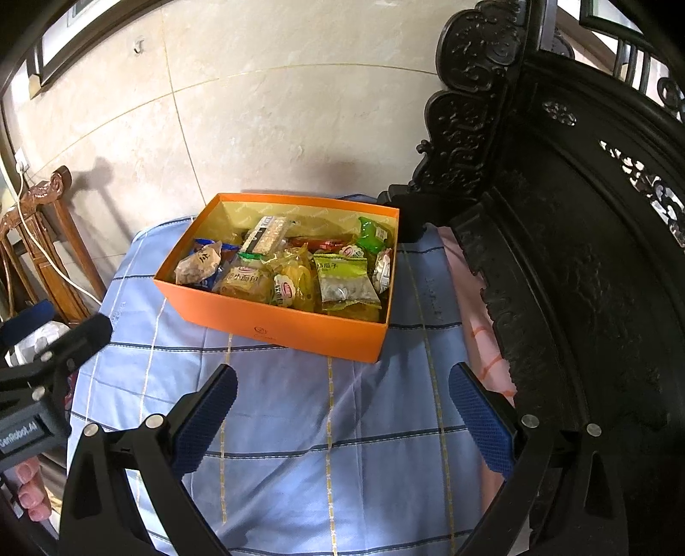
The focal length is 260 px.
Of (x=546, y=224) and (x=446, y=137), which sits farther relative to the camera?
(x=446, y=137)

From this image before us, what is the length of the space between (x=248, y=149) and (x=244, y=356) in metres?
0.36

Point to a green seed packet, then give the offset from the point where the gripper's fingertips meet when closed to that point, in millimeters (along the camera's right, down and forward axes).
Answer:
(346, 284), offset (6, -41, 196)

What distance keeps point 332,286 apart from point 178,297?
0.22 metres

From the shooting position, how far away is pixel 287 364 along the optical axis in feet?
1.14

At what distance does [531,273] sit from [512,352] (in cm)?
11.1

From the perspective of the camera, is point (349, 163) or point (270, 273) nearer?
point (270, 273)

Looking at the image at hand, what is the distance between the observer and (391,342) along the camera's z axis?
0.37 m

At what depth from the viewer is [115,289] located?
41.8 cm

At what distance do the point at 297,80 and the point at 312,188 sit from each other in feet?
0.73

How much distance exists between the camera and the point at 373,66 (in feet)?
0.99

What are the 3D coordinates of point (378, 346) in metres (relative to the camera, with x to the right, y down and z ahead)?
(0.044, 0.069, 0.301)

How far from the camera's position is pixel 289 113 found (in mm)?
365

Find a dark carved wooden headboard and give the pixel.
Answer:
(577, 256)

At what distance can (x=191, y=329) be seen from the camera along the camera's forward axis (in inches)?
14.74

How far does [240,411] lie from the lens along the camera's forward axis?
1.001ft

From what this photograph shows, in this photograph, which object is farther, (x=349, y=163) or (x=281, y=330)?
(x=349, y=163)

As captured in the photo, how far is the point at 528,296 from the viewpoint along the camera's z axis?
294 millimetres

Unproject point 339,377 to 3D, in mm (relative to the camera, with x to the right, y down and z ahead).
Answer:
(-2, 120, 337)
